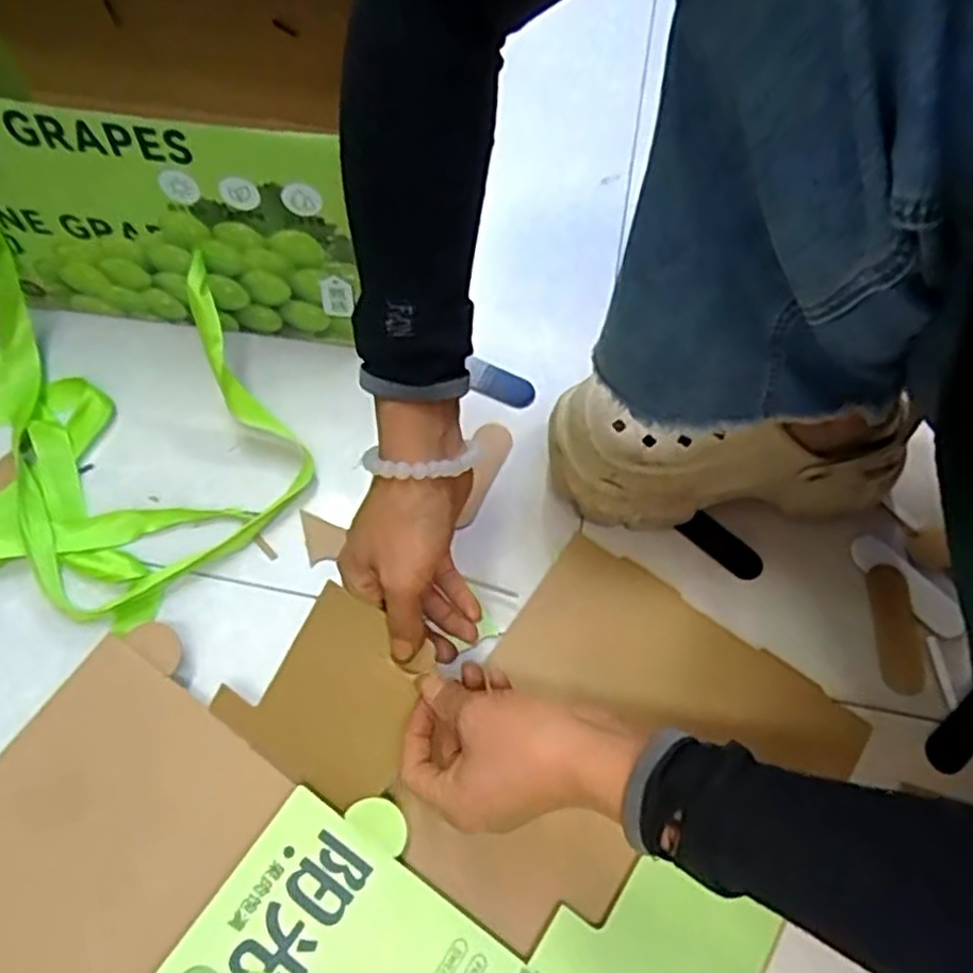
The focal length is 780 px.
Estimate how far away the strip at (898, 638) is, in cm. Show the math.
Edge pixels: (886, 565), (907, 696)
Physical span ≈ 9.5 cm
Span in the image = √((907 − 886)² + (696 − 565)²) = 133 px
Depth = focal length × physical span / span in the image = 780 × 9.5 / 133 = 55.7 cm
